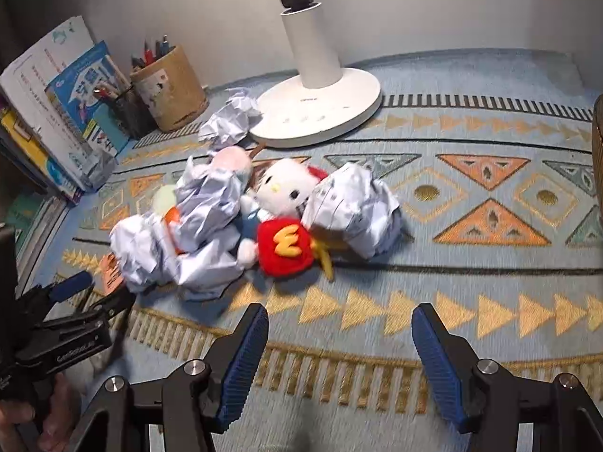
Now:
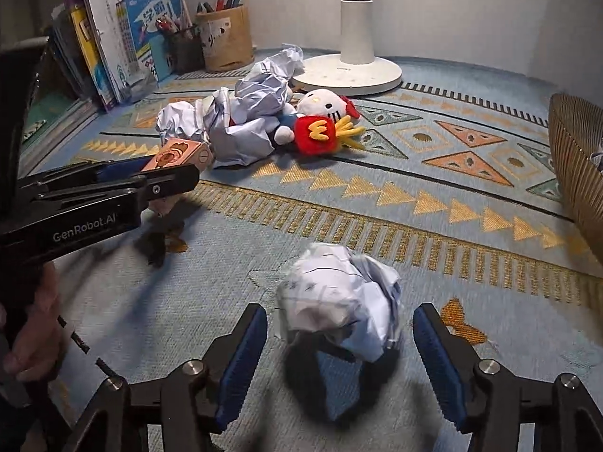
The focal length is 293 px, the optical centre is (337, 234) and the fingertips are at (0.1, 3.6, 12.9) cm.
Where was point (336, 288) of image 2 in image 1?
out of view
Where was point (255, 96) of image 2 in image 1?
[196, 217]
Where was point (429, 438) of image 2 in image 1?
out of view
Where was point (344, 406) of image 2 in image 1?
out of view
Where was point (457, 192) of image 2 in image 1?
[484, 283]
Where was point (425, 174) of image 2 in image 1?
[440, 264]
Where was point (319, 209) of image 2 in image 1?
[317, 356]
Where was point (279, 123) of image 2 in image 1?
[240, 235]
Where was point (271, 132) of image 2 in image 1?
[233, 249]
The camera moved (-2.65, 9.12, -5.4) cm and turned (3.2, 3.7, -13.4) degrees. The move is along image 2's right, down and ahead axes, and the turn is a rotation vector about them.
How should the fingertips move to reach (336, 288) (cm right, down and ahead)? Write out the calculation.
Same point in image 1: out of view, so can't triangulate
Depth ≈ 11.0 cm
Right of the camera = (x - centre x) * depth / focal length = (336 - 337) * 11.0 / 293 = 0.0 cm
Down from the camera = (y - centre y) * depth / focal length = (288 - 234) * 11.0 / 293 = 2.0 cm
From the fingertips = (right, down, depth) - fingertips = (0.0, 2.0, 11.0) - (0.1, 3.6, 12.9) = (-0.1, -1.6, -1.9) cm
Would closing now pinch that exact spot? no
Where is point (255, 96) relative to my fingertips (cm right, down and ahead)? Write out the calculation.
Same point in image 1: (196, 217)
Lens distortion: too large to triangulate
Depth ≈ 21.6 cm
Right of the camera ≈ -6.8 cm
Down from the camera ≈ -11.4 cm
From the fingertips = (right, down, depth) - fingertips = (-6.8, -11.4, 21.6) - (0.1, 3.6, 12.9) = (-6.9, -15.0, 8.7) cm
Would closing now pinch that exact spot? no
